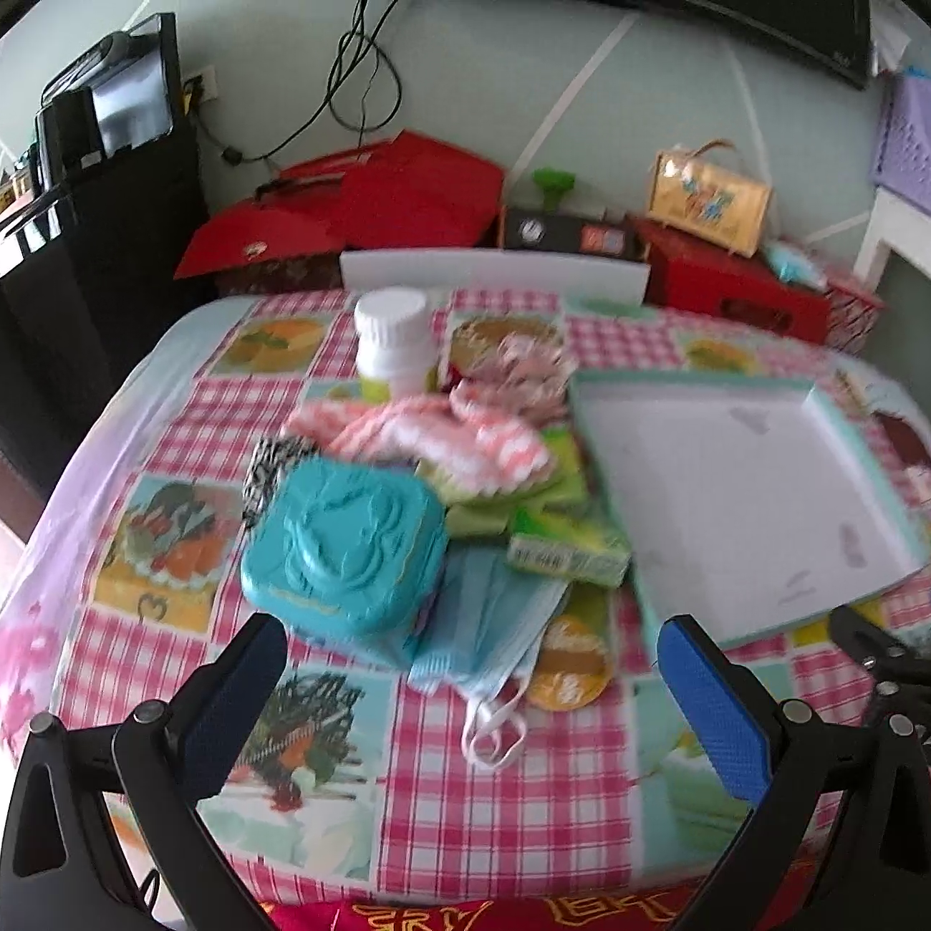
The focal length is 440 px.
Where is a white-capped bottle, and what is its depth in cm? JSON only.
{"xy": [394, 344], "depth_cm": 27.0}
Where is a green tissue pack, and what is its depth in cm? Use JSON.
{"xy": [568, 559], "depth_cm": 22.0}
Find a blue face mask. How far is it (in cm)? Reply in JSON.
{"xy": [486, 616], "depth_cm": 21.9}
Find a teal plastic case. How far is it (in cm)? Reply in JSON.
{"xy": [346, 548], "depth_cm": 16.9}
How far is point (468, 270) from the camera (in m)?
0.502
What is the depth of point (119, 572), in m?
0.240
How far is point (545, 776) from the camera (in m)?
0.182
